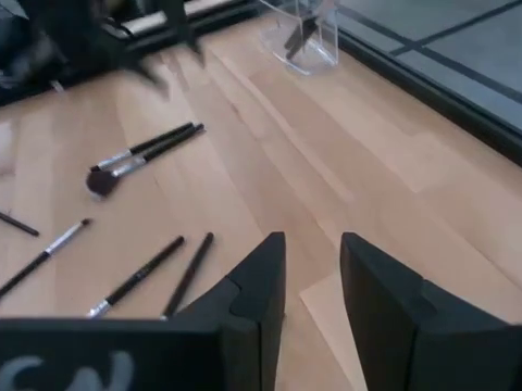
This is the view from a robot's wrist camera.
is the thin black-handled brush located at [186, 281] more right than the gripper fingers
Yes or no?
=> no
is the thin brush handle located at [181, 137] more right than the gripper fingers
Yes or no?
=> no
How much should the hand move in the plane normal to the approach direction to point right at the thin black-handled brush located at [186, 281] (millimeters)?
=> 92 mm to the left; 118 mm down
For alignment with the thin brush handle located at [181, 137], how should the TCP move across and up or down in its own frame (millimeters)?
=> 136 mm to the left; 31 mm down
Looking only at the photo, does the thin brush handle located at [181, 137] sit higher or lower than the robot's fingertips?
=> higher
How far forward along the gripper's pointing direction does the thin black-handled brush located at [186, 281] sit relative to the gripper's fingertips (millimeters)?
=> 157 mm
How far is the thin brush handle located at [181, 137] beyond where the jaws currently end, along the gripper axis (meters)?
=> 0.335 m
